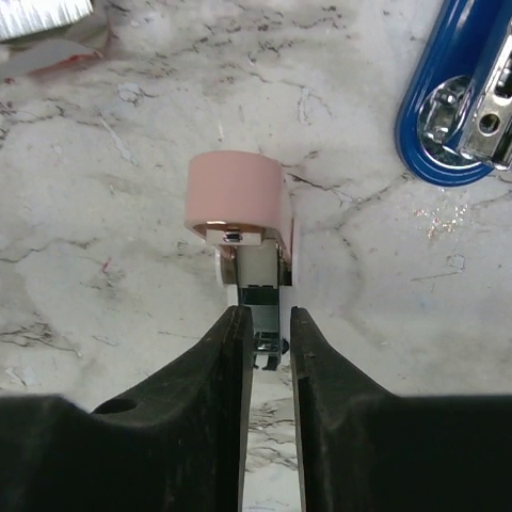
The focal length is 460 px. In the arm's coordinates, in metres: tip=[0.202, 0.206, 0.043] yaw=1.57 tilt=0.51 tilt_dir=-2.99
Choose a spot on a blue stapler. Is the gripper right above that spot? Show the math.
Blue stapler: at (495, 50)
Spot straight below the gripper: (273, 302)
Error right in the picture ≈ 0.061 m
Error up in the picture ≈ 0.078 m
Picture right, in the arm's axes = (cos(yaw), sin(yaw)) = (cos(1.57), sin(1.57)) = (0.001, 1.000)
Picture up, in the arm's axes = (-sin(yaw), cos(yaw)) = (-1.000, 0.001)
Move = error right × picture right + error up × picture up = 0.061 × (0.001, 1.000) + 0.078 × (-1.000, 0.001) = (-0.078, 0.061) m
New position = tip + move = (0.202, 0.206) + (-0.078, 0.061) = (0.124, 0.267) m
Length of the move = √((-0.078)² + 0.061²) = 0.099 m
Lined up (within 0.02 m)? 0.099 ≥ 0.02, so no
